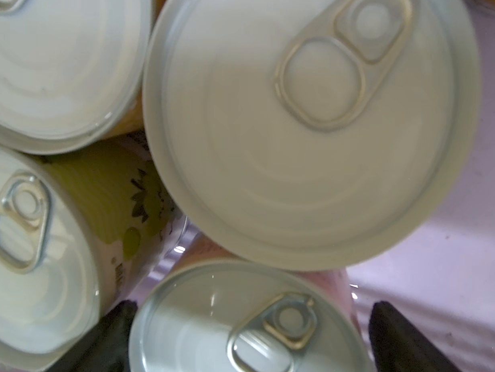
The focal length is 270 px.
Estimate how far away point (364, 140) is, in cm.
6.4
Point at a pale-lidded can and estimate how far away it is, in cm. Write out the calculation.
Location: (242, 329)
Endpoints: (135, 318), (354, 318)
Apparent size = 354 - 135 = 219 px
True size ≈ 6.8 cm
Distance = focal length · true size / apparent size = 270 · 6.8 / 219 = 8.4 cm
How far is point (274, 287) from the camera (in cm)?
7.8
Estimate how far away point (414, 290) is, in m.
0.133
